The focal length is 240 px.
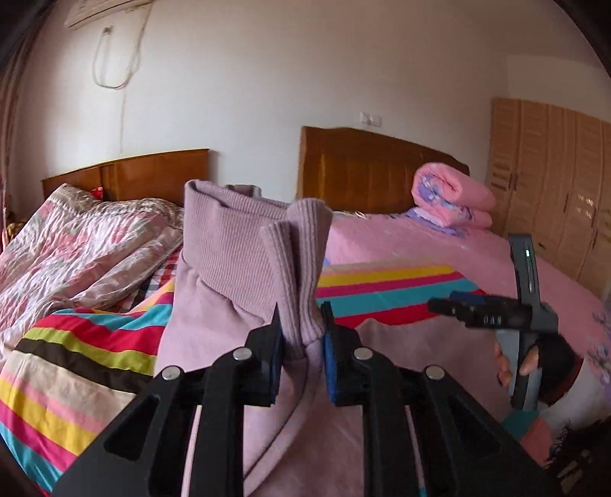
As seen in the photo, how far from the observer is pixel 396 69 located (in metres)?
1.407

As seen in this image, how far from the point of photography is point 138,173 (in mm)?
1192

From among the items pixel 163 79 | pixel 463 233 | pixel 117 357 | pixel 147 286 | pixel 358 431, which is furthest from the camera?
pixel 463 233

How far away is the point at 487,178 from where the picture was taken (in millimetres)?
2186

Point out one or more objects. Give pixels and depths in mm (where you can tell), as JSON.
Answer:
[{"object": "striped sheet", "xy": [76, 363]}, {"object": "rolled pink quilt", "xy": [455, 195], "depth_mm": 1270}, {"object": "mauve pants", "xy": [229, 306]}, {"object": "wardrobe", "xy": [554, 184]}]

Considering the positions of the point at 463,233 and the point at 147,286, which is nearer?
the point at 147,286

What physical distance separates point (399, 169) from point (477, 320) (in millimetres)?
1677

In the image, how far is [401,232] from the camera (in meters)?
1.313

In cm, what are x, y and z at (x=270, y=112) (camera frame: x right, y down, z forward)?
(-21.7, -90.9, 134.5)

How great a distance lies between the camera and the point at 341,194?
153.3cm

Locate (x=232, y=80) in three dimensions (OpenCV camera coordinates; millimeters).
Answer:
(-459, -1097, 1176)

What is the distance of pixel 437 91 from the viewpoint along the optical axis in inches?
61.90

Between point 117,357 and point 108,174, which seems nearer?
point 117,357

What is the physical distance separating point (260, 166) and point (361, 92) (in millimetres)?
951

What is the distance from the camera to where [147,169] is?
1.204 m

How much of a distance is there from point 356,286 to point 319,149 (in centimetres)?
114.1

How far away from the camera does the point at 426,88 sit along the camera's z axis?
1.539 meters

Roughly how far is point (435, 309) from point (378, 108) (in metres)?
1.781
